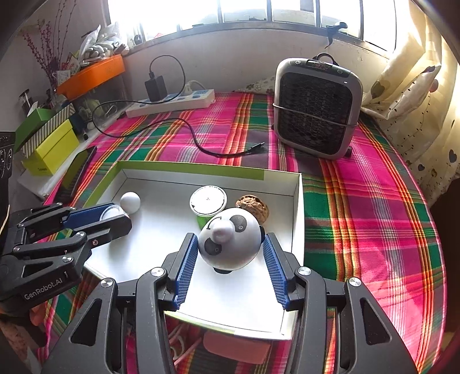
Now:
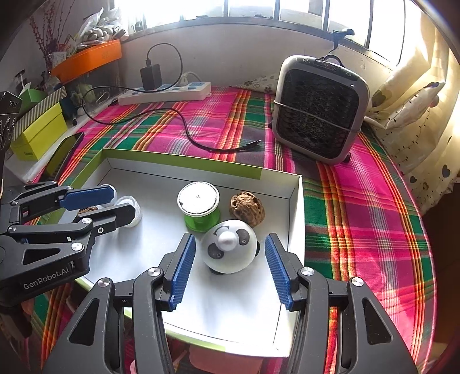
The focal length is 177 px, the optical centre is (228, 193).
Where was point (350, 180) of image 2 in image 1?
[352, 174]
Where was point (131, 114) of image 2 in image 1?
[140, 125]
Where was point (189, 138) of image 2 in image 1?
[197, 146]
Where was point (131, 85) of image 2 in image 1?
[138, 98]
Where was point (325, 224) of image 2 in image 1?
[328, 217]
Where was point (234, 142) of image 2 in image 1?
[240, 146]
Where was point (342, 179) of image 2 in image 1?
[344, 173]
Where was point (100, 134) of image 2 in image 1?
[112, 147]
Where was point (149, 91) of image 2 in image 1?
[155, 102]
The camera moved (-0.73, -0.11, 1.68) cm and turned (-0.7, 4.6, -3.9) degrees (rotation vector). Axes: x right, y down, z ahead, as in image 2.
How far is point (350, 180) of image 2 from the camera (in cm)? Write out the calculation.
Match in image 1: (352, 174)
Lens distortion: too large to triangulate
Depth by eye: about 20.2 cm
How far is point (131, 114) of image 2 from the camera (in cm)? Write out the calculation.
Match in image 1: (140, 125)
Lens distortion: too large to triangulate
Depth by eye: about 33.0 cm
